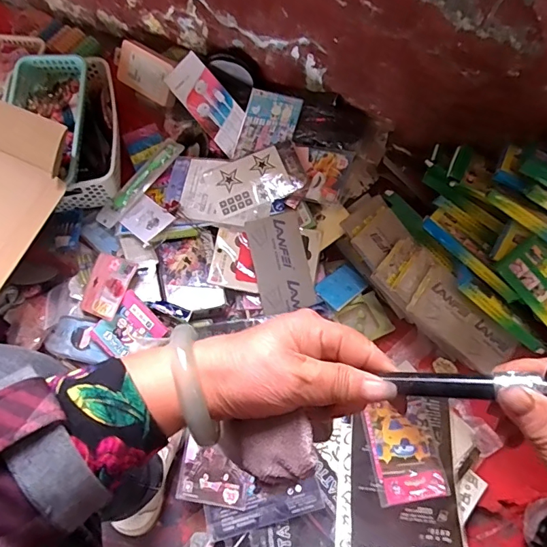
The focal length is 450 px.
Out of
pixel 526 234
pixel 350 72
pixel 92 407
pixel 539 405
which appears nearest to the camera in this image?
pixel 539 405

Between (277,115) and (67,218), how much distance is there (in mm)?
423

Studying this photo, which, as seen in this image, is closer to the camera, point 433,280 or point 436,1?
point 436,1

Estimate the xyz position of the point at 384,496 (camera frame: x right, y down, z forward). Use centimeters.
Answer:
(15.7, 31.5, 64.2)

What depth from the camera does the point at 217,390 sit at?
0.832 ft

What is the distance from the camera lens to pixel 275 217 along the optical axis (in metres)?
0.770

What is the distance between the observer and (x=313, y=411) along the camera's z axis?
26.9 centimetres

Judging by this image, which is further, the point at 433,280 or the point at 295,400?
the point at 433,280

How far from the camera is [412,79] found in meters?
0.743

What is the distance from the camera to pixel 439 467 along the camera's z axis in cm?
67.6

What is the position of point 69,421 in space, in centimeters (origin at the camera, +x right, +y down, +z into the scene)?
(-10.7, 7.8, 23.8)

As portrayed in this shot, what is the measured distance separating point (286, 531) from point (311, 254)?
0.419 metres

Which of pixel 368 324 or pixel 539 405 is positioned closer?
pixel 539 405

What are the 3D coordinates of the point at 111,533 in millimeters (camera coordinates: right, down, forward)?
(-237, 381, 664)

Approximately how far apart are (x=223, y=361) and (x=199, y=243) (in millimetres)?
556

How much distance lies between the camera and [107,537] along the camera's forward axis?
66.1cm

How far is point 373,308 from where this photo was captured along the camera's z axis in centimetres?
78.5

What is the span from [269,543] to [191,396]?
45.2cm

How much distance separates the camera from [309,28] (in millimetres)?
733

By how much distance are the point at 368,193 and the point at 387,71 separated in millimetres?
199

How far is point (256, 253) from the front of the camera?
749 millimetres

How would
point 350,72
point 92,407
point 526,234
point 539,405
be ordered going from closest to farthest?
point 539,405 < point 92,407 < point 526,234 < point 350,72

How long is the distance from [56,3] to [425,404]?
108.0cm
